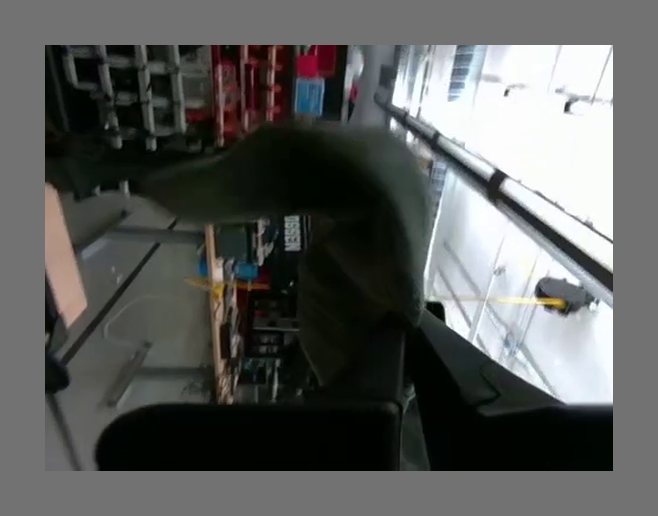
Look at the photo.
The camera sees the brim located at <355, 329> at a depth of 0.4 feet.
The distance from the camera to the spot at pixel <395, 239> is 0.3 feet.
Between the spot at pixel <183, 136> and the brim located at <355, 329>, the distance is 7.7 feet.
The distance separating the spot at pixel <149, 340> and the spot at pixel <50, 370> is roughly 10.0 feet.
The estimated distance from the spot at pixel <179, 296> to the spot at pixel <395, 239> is 14.7 feet.
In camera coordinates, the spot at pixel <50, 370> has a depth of 2.5 feet.
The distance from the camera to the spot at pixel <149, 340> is 11.7 feet.
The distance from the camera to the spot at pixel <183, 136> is 7.2 feet.
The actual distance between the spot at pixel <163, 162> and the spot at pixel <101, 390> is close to 9.0 feet.
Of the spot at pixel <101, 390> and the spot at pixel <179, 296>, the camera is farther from the spot at pixel <179, 296>.
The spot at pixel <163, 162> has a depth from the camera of 1.9 feet.
